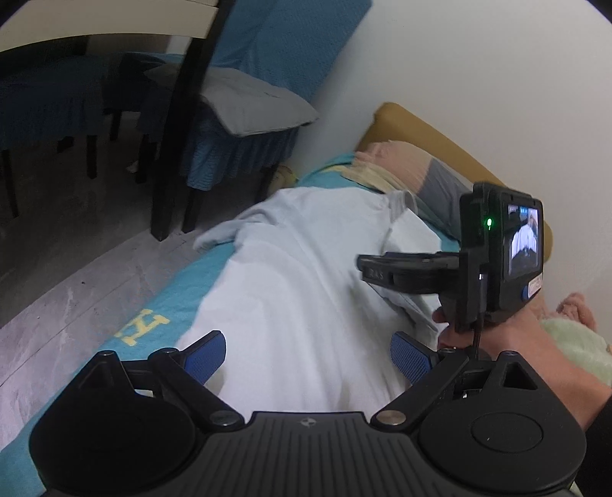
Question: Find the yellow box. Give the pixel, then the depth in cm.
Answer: I can't answer that: there isn't a yellow box in the photo.

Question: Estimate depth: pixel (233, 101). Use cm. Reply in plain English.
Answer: In this image, the depth of pixel (233, 101) is roughly 57.7 cm.

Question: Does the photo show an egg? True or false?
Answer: False.

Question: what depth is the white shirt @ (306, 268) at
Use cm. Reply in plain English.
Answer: The scene depth at the white shirt @ (306, 268) is 31.2 cm.

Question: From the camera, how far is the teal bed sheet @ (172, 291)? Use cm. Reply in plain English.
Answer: The distance from the camera to the teal bed sheet @ (172, 291) is 26.0 cm.

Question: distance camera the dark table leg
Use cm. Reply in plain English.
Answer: The camera sees the dark table leg at a depth of 56.0 cm.

